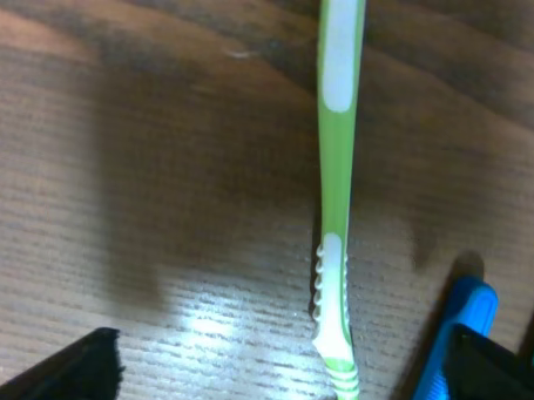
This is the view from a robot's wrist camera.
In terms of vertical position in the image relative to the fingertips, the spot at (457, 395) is further down.
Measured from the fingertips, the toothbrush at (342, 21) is 8.2 centimetres away.
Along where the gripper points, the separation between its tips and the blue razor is 1.4 centimetres.
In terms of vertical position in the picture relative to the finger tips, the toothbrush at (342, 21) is further up.
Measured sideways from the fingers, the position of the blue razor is 5.7 centimetres right.
